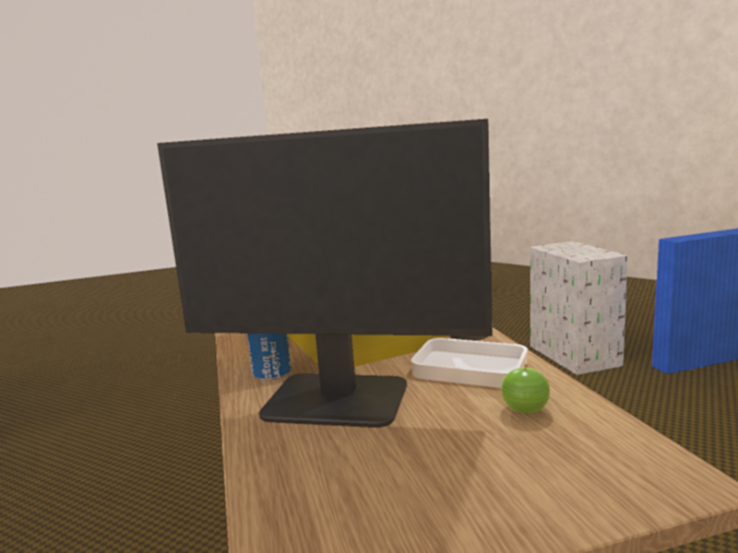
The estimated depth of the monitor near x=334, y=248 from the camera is 889 mm.
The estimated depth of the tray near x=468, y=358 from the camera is 1085 mm.
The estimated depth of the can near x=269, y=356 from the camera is 1044 mm.
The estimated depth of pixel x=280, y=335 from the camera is 1048 mm.
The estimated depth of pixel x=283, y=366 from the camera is 1061 mm.
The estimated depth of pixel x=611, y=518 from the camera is 631 mm.
